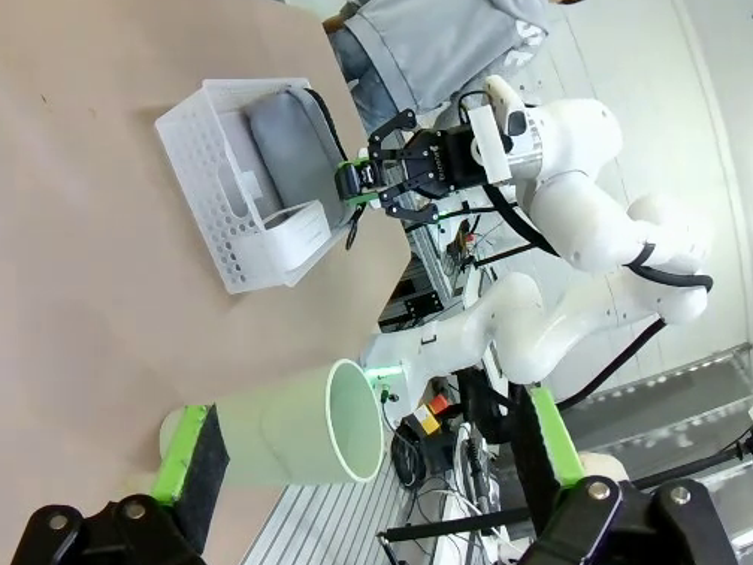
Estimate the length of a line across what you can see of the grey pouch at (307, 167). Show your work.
Real size ≈ 19.0 cm
Edge pixels: (278, 93), (332, 229)
Size in the image = √((332 − 278)² + (229 − 93)²) = 146 px
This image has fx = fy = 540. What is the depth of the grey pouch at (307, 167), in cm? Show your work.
Depth = focal length × real size / size in the image = 540 × 19.0 / 146 = 70.3 cm
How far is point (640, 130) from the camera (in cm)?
308.6
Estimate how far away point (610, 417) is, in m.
3.682
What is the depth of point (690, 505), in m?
0.081
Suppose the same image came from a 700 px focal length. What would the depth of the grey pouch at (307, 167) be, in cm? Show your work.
Depth = focal length × real size / size in the image = 700 × 19.0 / 146 = 91.1 cm
